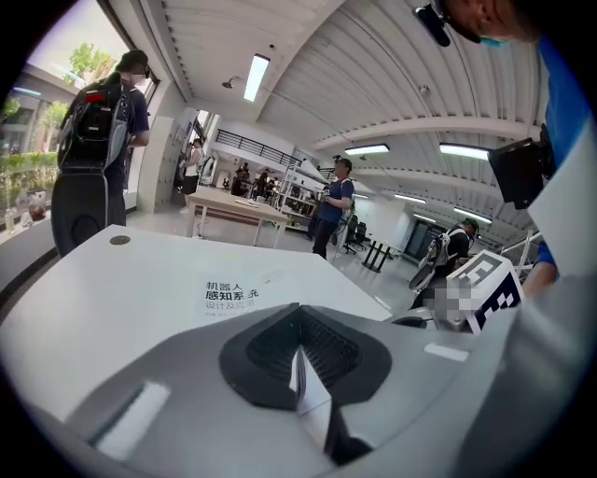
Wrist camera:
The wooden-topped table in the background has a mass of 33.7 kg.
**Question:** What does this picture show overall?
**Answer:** A fisheye view from a gripper shows a white surface with Chinese lettering in front of it, and several people standing around a bright room with tables and ceiling lights.

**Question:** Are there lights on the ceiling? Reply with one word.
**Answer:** Yes

**Question:** Point (374, 161) — depth?
**Answer:** Approximately 3.69 meters

**Question:** Which is closer: point (214, 203), point (376, 159)?
**Answer:** Point (214, 203)

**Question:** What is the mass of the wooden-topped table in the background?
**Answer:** 33.7 kg

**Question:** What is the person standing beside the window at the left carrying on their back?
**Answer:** A dark backpack is on that person's back.

**Question:** What's the distance from my viewpoint to the cover title located at (230, 298)?
**Answer:** Approximately 0.23 meters

